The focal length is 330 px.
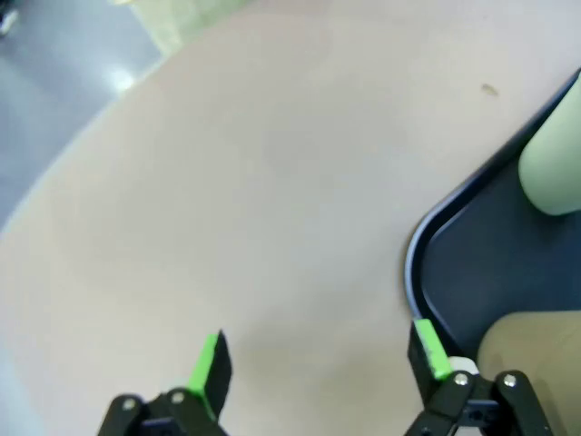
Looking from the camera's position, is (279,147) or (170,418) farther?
(279,147)

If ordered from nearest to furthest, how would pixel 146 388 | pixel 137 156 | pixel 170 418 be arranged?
pixel 170 418
pixel 146 388
pixel 137 156

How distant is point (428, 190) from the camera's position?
0.771 ft

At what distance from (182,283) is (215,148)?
0.118 metres

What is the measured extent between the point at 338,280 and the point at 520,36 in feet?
0.995

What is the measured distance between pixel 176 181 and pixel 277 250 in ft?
0.362

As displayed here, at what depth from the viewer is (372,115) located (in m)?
0.253

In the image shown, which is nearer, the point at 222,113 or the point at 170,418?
the point at 170,418

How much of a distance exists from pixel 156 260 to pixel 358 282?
0.169 meters

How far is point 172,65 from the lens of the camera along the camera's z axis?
30.7cm

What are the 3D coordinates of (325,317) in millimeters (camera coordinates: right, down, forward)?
(26, 68, 235)

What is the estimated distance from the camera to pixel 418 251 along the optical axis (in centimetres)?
22.4

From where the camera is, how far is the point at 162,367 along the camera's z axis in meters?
0.253

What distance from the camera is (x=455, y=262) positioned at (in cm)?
22.1

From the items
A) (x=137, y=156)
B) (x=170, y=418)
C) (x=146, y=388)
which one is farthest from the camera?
(x=137, y=156)

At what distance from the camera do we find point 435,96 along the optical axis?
0.804ft

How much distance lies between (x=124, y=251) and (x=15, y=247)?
0.203 metres

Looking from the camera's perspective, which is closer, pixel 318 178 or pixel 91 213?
pixel 318 178

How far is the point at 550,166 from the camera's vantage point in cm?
17.0

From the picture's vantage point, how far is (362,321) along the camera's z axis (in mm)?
230

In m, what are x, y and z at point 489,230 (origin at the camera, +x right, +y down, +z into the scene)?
(0.151, 0.005, 0.219)

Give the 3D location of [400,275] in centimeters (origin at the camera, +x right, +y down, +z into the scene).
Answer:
(8.0, 3.8, 23.0)
